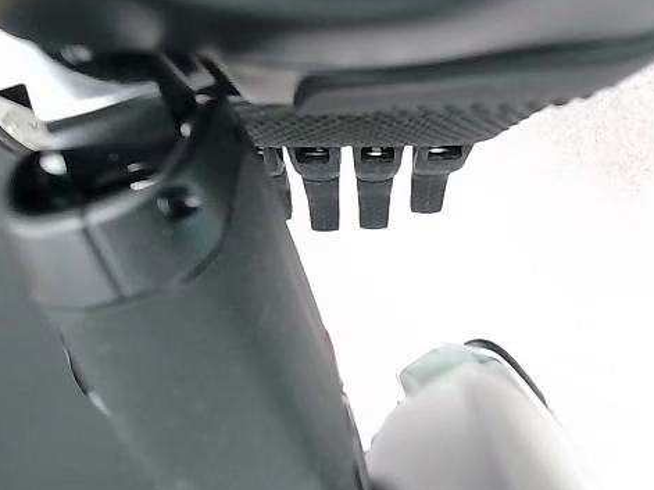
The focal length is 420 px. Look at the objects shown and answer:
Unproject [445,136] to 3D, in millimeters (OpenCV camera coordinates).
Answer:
(25, -23, 88)

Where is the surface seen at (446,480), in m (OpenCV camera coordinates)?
(0.032, 0.064, 0.110)

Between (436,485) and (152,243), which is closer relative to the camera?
(152,243)

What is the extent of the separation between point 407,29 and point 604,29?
0.023m

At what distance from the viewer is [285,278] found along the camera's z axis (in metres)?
0.068

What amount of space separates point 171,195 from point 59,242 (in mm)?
14

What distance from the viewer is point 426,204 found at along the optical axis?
0.472 feet

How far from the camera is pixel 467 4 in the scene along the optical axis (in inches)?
1.86

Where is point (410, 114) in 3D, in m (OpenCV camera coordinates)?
(0.015, -0.024, 0.078)

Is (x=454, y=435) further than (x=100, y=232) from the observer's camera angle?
Yes

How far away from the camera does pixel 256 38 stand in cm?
5.0

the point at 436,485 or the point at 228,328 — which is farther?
the point at 436,485

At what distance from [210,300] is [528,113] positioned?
0.056 m

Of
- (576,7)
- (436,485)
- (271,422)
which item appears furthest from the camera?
(436,485)

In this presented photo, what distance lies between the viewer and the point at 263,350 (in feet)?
0.219

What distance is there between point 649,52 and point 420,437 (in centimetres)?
11.2

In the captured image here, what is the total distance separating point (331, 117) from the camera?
8.2 centimetres

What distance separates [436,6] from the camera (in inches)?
1.87

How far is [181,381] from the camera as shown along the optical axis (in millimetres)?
62

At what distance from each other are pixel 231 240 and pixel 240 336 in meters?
0.016

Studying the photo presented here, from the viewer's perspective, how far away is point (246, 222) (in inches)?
2.39

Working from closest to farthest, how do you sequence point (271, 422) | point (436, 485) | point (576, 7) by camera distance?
1. point (576, 7)
2. point (271, 422)
3. point (436, 485)

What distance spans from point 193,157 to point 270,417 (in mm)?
46
